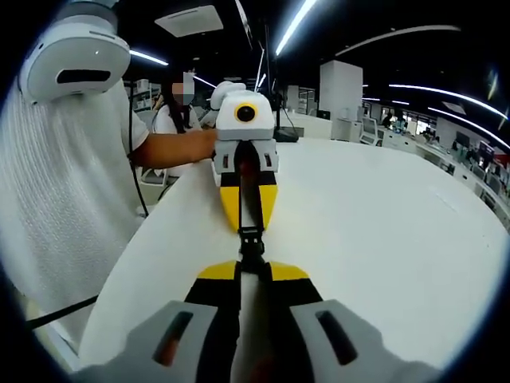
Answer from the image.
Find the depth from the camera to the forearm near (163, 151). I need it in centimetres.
33.4 cm
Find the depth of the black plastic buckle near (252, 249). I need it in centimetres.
14.1 cm
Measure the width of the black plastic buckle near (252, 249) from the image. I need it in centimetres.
2.1 cm
